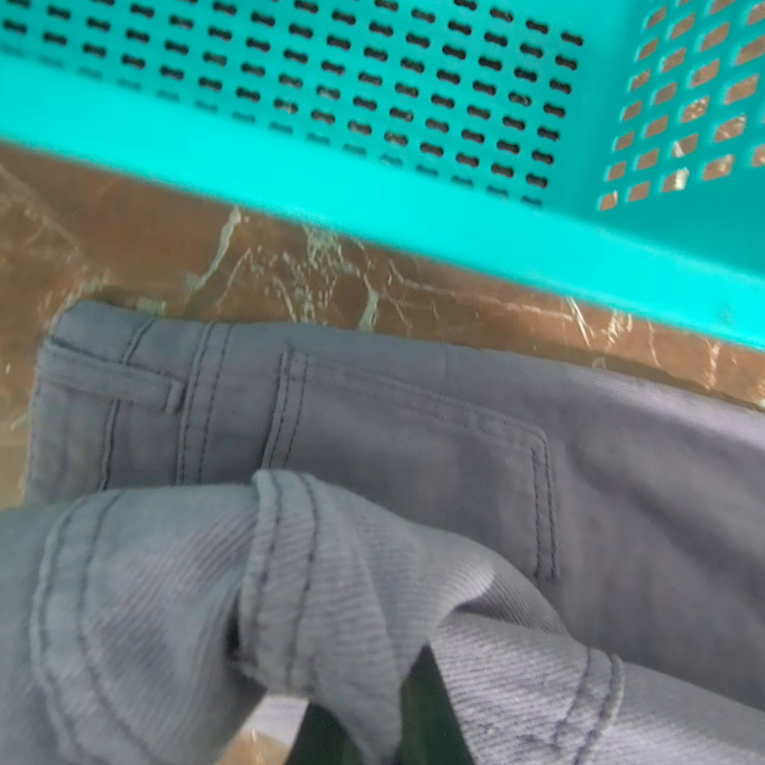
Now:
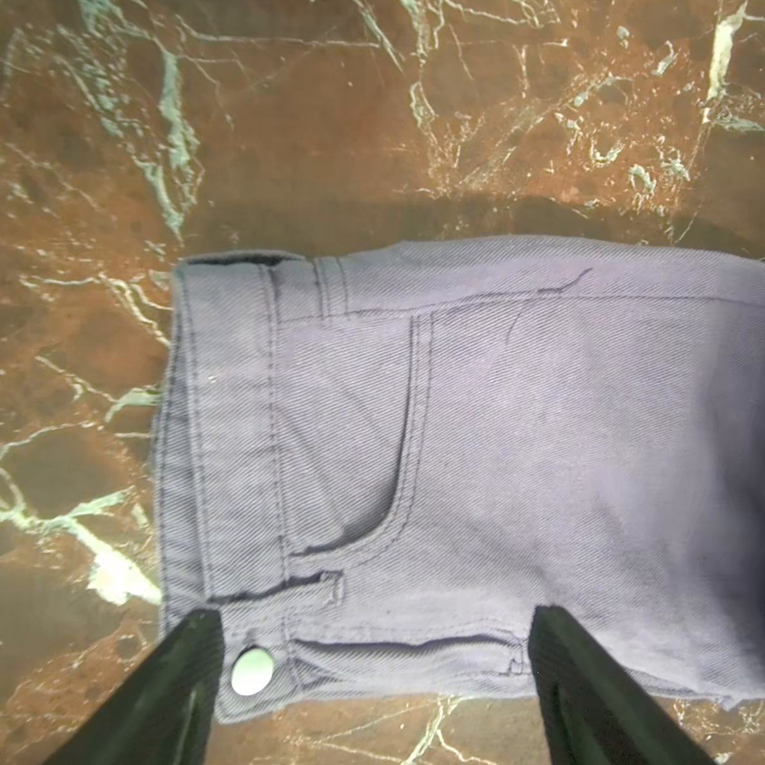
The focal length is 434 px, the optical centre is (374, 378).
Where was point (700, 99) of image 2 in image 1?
out of view
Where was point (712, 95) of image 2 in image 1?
out of view
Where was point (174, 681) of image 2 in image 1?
on the gripper
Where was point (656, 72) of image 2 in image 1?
out of view
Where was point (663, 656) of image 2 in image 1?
out of view
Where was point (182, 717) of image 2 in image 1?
on the gripper
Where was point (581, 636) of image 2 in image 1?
on the gripper
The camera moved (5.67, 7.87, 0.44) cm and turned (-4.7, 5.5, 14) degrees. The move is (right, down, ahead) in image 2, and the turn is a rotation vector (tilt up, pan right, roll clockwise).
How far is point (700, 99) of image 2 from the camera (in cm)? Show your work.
Match in image 1: out of view, so can't triangulate
Depth ~ 22.0 cm
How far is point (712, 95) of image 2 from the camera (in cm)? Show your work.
Match in image 1: out of view, so can't triangulate
Depth ~ 22.1 cm
